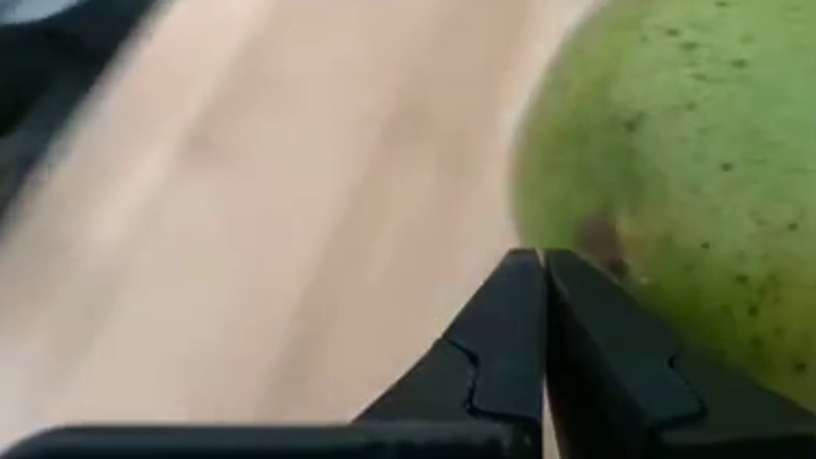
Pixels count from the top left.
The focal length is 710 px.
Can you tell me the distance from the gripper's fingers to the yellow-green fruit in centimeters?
3.7 cm
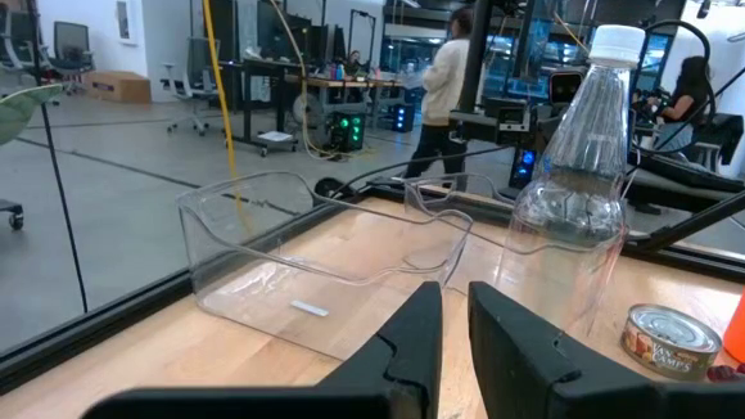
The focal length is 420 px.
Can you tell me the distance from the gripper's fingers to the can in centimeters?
38.1 cm
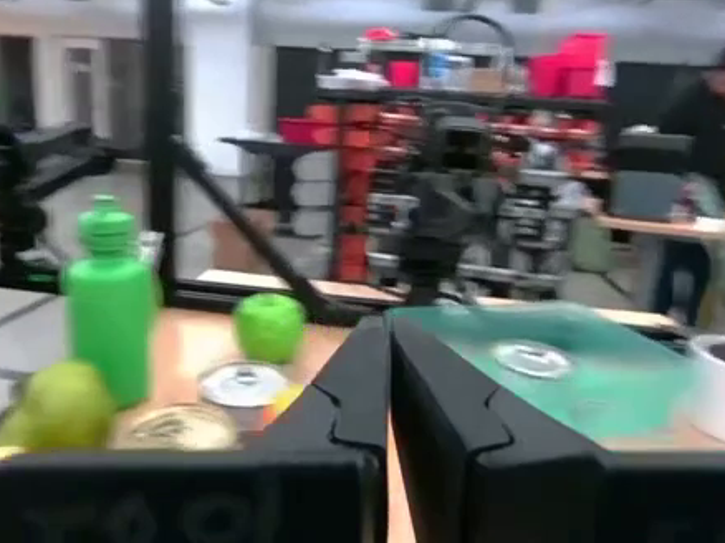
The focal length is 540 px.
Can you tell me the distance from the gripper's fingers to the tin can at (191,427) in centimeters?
34.1 cm
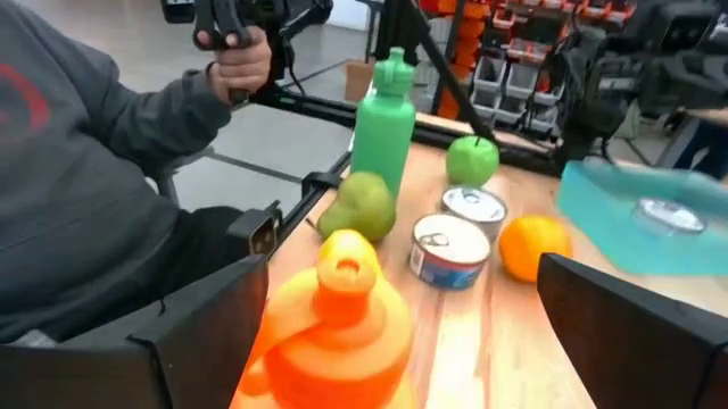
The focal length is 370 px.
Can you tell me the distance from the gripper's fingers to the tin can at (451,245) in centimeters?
28.5 cm
